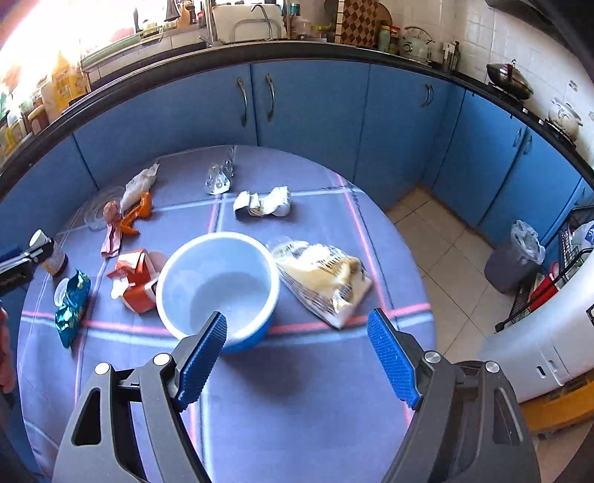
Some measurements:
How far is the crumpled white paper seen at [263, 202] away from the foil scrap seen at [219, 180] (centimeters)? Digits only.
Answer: 8.2
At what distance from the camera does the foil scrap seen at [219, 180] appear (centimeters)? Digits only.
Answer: 28.4
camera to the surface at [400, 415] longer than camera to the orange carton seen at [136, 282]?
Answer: nope
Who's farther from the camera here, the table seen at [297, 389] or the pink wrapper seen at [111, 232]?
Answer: pink wrapper
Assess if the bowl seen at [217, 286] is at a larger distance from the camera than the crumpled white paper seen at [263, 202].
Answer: nope
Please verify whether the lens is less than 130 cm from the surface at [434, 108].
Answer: yep
